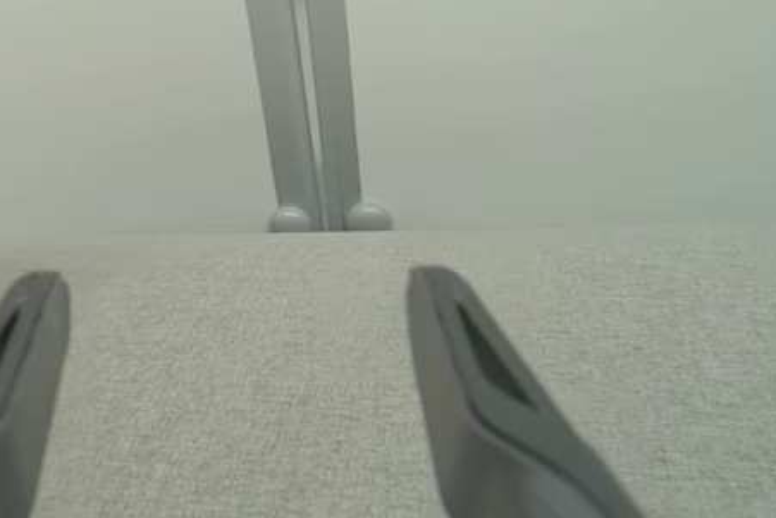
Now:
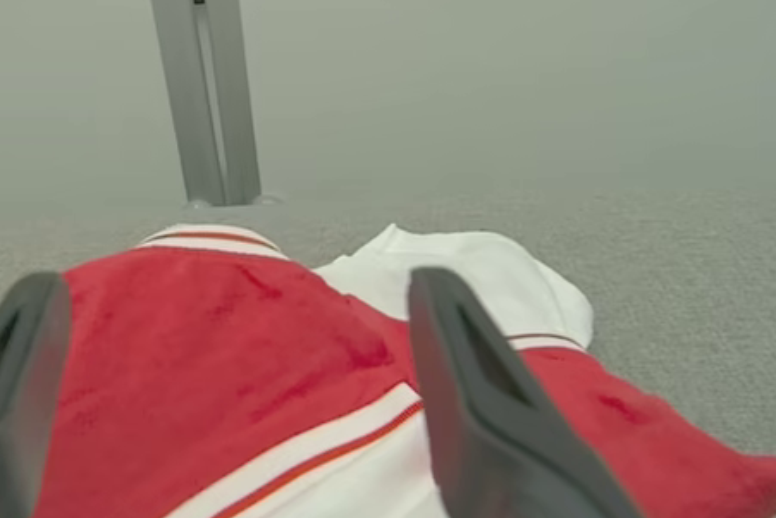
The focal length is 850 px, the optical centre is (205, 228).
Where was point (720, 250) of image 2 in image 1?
out of view
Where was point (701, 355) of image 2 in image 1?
out of view
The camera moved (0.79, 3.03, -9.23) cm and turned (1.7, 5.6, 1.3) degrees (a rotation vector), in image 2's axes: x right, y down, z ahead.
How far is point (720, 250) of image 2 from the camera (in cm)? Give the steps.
Match in image 1: out of view, so can't triangulate
Estimated depth: about 39.1 cm
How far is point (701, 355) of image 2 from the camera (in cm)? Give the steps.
Match in image 1: out of view, so can't triangulate
Estimated depth: about 32.2 cm
